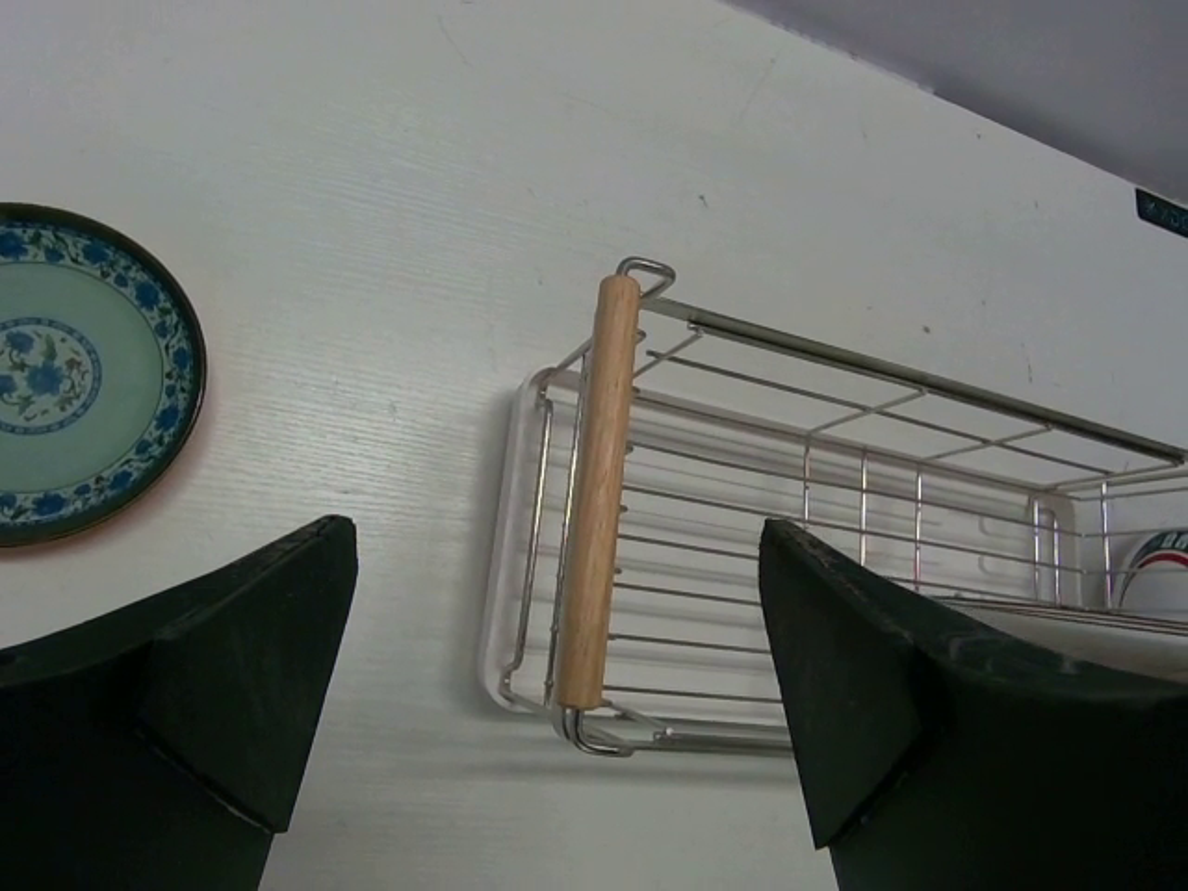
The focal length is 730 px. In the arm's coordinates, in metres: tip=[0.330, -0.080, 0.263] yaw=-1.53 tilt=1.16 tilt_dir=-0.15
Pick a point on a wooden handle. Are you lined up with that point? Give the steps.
Wooden handle: at (613, 351)
Going straight down, the gripper lands at: (379, 589)
Error right in the image ≈ 0.048 m
Error up in the image ≈ 0.073 m
Image right, in the arm's axes = (cos(yaw), sin(yaw)) = (cos(-1.53), sin(-1.53)) = (0.041, -0.999)
Image up, in the arm's axes = (-sin(yaw), cos(yaw)) = (0.999, 0.041)
Move = error right * image right + error up * image up = 0.048 * (0.041, -0.999) + 0.073 * (0.999, 0.041) = (0.075, -0.045) m
Goal = tip + move = (0.330, -0.080) + (0.075, -0.045) = (0.405, -0.125) m
Length of the move = sqrt(0.075^2 + (-0.045)^2) = 0.087 m
Lined up (within 0.02 m)? 0.087 >= 0.02, so no
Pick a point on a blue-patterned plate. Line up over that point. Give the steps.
Blue-patterned plate: at (101, 335)
Going straight down, the gripper lands at: (379, 589)
Error right in the image ≈ -0.137 m
Error up in the image ≈ 0.111 m
Image right, in the arm's axes = (cos(yaw), sin(yaw)) = (cos(-1.53), sin(-1.53)) = (0.041, -0.999)
Image up, in the arm's axes = (-sin(yaw), cos(yaw)) = (0.999, 0.041)
Move = error right * image right + error up * image up = -0.137 * (0.041, -0.999) + 0.111 * (0.999, 0.041) = (0.105, 0.141) m
Goal = tip + move = (0.330, -0.080) + (0.105, 0.141) = (0.435, 0.061) m
Length of the move = sqrt(0.105^2 + 0.141^2) = 0.176 m
Already lined up (within 0.02 m)? 0.176 >= 0.02, so no
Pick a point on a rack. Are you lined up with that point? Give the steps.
Rack: at (674, 435)
Going straight down, the gripper lands at: (379, 589)
Error right in the image ≈ 0.168 m
Error up in the image ≈ 0.097 m
Image right, in the arm's axes = (cos(yaw), sin(yaw)) = (cos(-1.53), sin(-1.53)) = (0.041, -0.999)
Image up, in the arm's axes = (-sin(yaw), cos(yaw)) = (0.999, 0.041)
Move = error right * image right + error up * image up = 0.168 * (0.041, -0.999) + 0.097 * (0.999, 0.041) = (0.104, -0.164) m
Goal = tip + move = (0.330, -0.080) + (0.104, -0.164) = (0.434, -0.244) m
Length of the move = sqrt(0.104^2 + (-0.164)^2) = 0.194 m
Lined up (within 0.02 m)? 0.194 >= 0.02, so no
